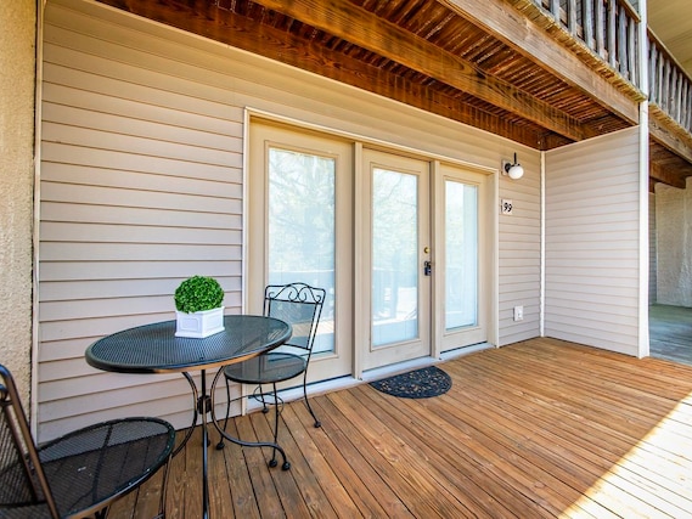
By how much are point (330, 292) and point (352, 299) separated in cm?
21

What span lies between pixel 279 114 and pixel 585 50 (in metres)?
2.56

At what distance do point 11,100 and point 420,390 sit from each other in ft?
9.63

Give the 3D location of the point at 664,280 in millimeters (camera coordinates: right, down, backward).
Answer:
(6821, 443, -6288)

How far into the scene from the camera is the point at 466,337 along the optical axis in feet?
11.5

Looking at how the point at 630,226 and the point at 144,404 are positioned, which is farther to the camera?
the point at 630,226

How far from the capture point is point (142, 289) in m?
1.96

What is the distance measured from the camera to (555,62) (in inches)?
92.4

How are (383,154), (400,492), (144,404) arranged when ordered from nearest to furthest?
(400,492)
(144,404)
(383,154)

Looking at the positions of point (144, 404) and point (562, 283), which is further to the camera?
point (562, 283)

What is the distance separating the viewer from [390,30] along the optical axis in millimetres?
2140

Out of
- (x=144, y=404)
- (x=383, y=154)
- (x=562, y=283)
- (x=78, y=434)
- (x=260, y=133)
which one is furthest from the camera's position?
(x=562, y=283)

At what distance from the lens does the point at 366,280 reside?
2.79 meters

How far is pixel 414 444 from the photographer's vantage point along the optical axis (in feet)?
6.02

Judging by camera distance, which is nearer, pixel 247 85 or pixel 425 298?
pixel 247 85

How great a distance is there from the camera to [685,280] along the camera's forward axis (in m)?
5.97

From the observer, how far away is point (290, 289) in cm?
251

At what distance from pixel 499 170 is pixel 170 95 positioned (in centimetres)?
333

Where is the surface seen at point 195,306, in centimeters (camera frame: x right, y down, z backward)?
(-67, 21, -143)

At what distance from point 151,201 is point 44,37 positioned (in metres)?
0.95

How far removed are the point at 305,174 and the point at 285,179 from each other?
182mm

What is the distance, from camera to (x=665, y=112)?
11.5ft

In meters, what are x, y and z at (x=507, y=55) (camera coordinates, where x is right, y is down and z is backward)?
(1.27, -1.60, -2.38)
